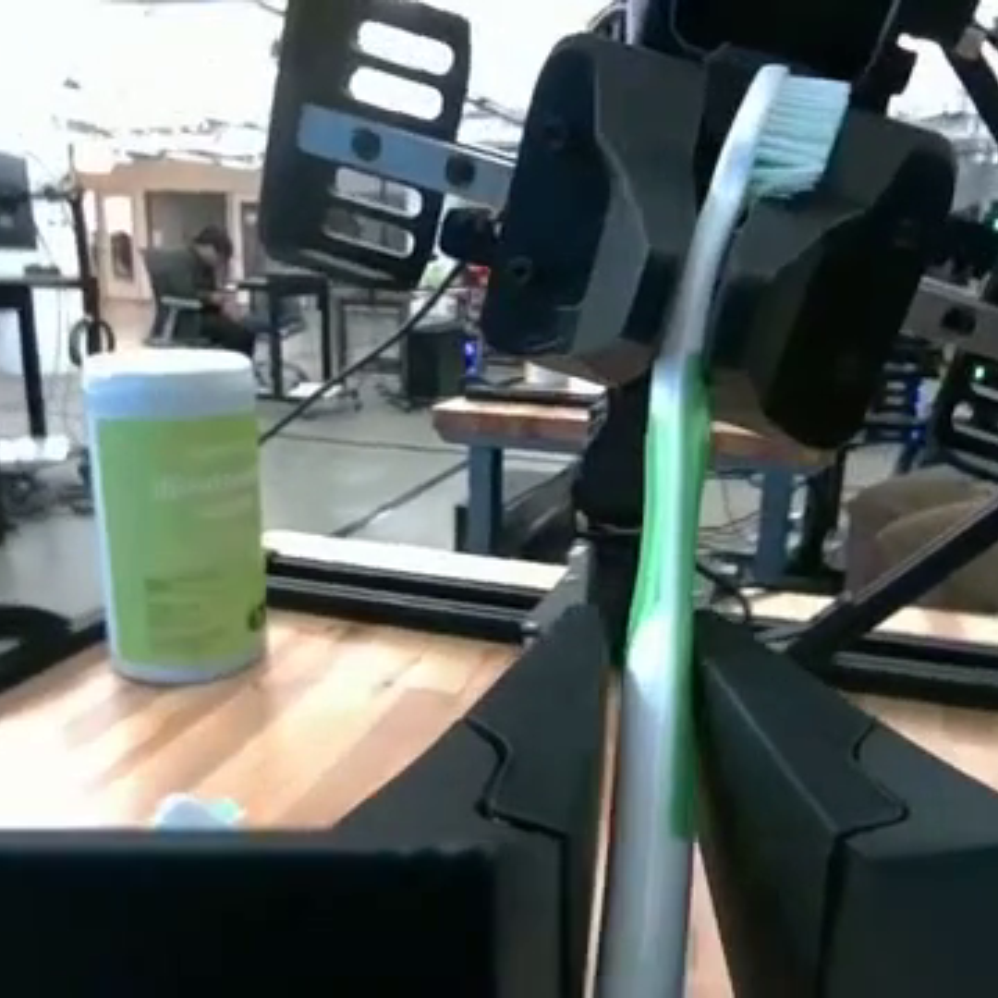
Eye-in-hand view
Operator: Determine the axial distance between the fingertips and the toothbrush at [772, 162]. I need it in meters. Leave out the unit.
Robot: 0.080
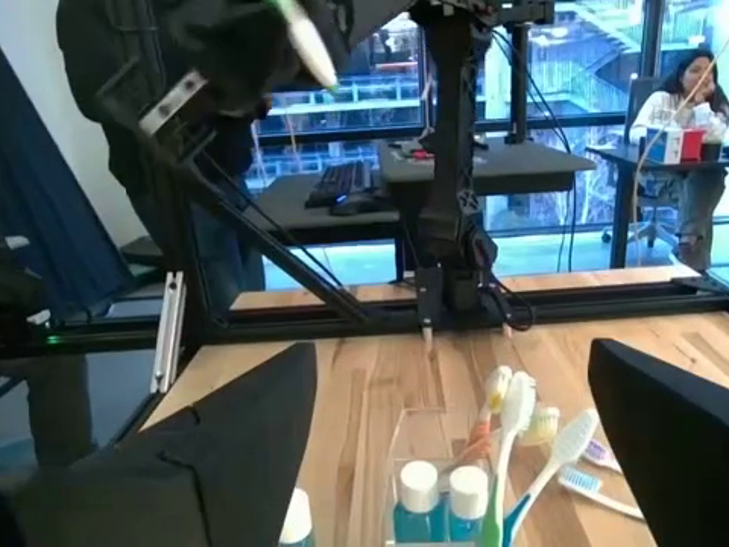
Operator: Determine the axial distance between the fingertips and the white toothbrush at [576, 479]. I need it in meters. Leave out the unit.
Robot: 0.213
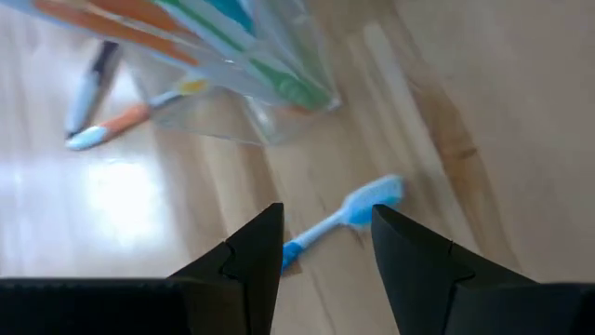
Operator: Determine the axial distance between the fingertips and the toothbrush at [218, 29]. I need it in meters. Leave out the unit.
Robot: 0.041
